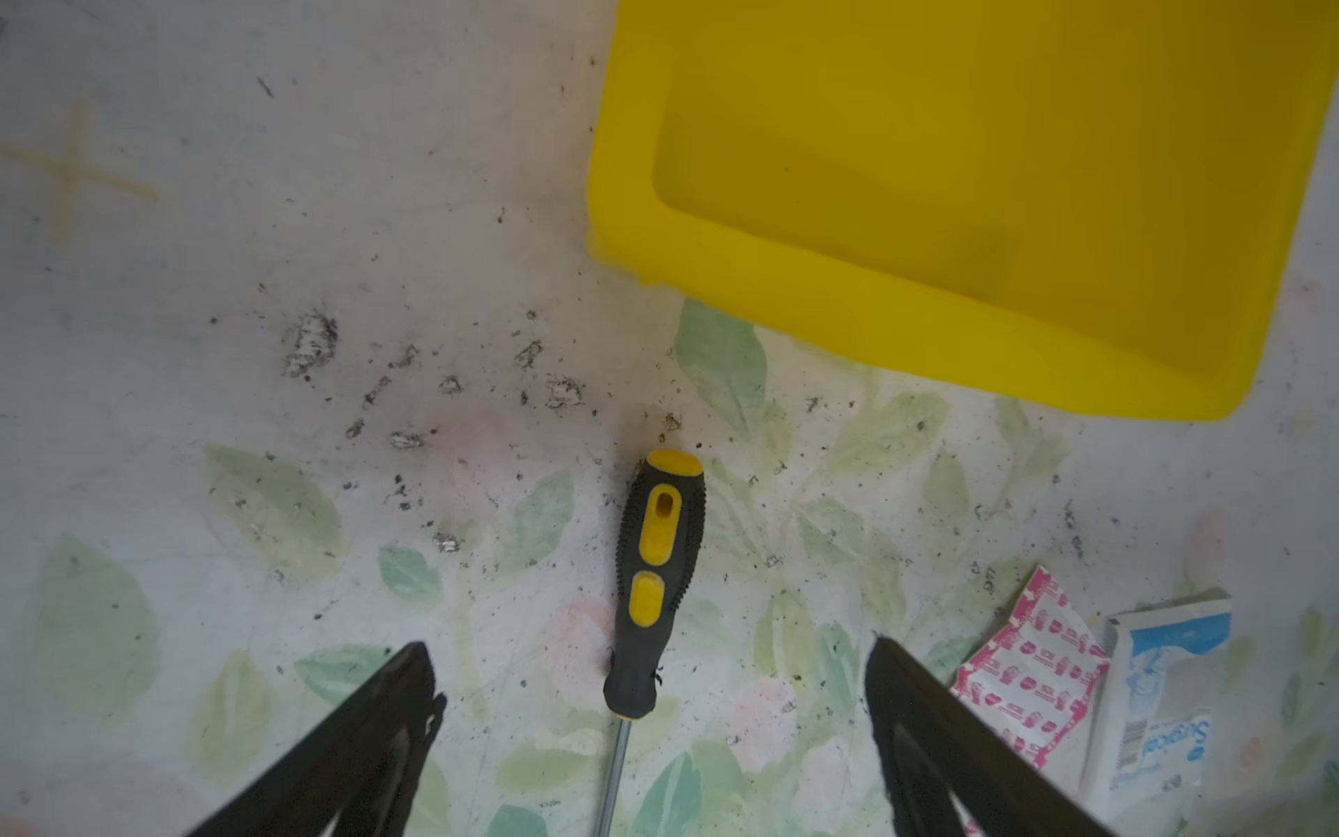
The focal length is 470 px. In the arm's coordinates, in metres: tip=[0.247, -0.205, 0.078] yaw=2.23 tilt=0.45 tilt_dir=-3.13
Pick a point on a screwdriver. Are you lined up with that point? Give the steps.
Screwdriver: at (667, 498)
Going straight down, the gripper lands at: (595, 544)
Offset right in the image ≈ 0.018 m
Offset up in the image ≈ 0.020 m
Image right, in the arm's axes = (cos(yaw), sin(yaw)) = (cos(2.23), sin(2.23)) = (-0.612, 0.790)
Image up, in the arm's axes = (-sin(yaw), cos(yaw)) = (-0.790, -0.612)
Move = offset right × image right + offset up × image up = 0.018 × (-0.612, 0.790) + 0.020 × (-0.790, -0.612) = (-0.027, 0.002) m
Goal = tip + move = (0.247, -0.205) + (-0.027, 0.002) = (0.220, -0.203) m
Length of the move = √((-0.027)² + 0.002²) = 0.027 m
Lined up (within 0.02 m)? 0.027 ≥ 0.02, so no
